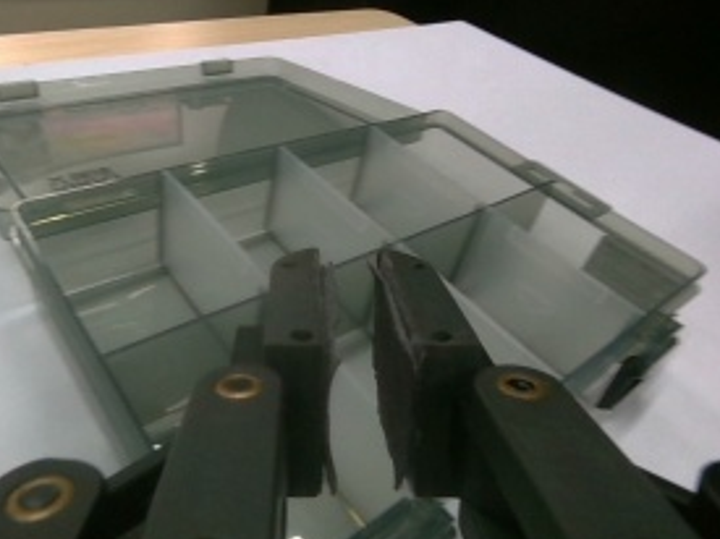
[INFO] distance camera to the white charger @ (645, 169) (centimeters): Not visible.
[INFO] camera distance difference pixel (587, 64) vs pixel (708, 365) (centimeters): 63
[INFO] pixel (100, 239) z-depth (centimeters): 18
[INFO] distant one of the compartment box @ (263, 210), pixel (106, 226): compartment box @ (263, 210)
